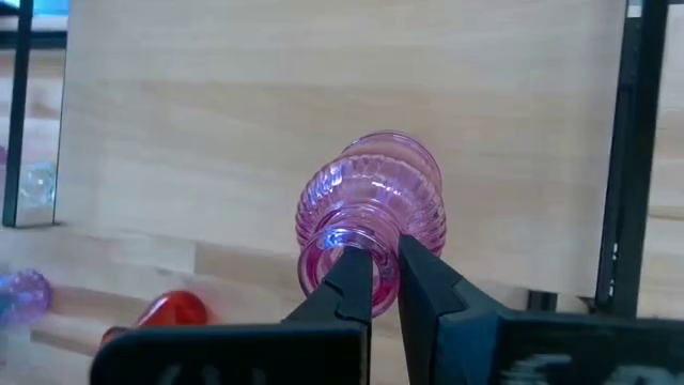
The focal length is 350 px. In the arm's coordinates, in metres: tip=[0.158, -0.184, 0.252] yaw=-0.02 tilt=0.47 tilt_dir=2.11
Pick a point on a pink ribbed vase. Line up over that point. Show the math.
Pink ribbed vase: at (369, 209)
Where the gripper would land: (383, 252)
Error right in the image ~ -0.005 m
Error up in the image ~ 0.014 m
Image right, in the arm's axes = (cos(yaw), sin(yaw)) = (cos(-0.02), sin(-0.02)) = (1.000, -0.020)
Image up, in the arm's axes = (-sin(yaw), cos(yaw)) = (0.020, 1.000)
Move = error right * image right + error up * image up = -0.005 * (1.000, -0.020) + 0.014 * (0.020, 1.000) = (-0.005, 0.014) m
Target = tip + move = (0.158, -0.184) + (-0.005, 0.014) = (0.153, -0.170) m
Length of the move = sqrt((-0.005)**2 + 0.014**2) = 0.015 m
Lined up before moving (within 0.02 m)? 0.015 < 0.02, so yes
